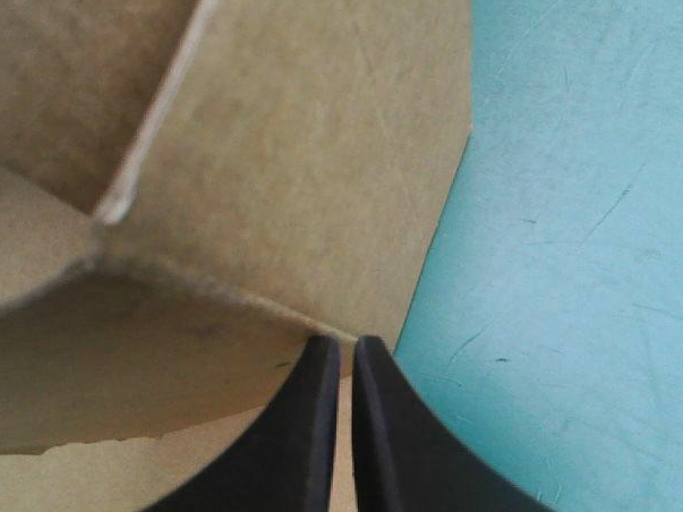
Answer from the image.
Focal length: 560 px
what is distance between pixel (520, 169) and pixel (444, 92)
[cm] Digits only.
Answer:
7.5
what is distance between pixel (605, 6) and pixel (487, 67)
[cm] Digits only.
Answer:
5.5
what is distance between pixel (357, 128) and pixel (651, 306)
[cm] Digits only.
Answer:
15.3
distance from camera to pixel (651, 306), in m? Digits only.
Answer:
0.209
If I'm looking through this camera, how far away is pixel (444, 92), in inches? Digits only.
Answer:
6.7
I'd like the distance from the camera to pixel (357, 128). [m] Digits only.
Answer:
0.115
